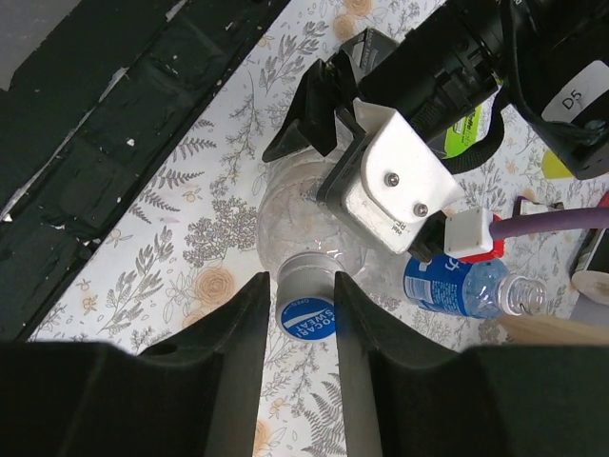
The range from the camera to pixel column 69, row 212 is thirty-one centimetres.
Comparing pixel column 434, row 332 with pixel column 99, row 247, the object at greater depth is pixel column 434, row 332.
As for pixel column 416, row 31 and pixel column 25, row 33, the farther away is pixel column 25, row 33.
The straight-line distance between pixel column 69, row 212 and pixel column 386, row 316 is thirty-one centimetres.
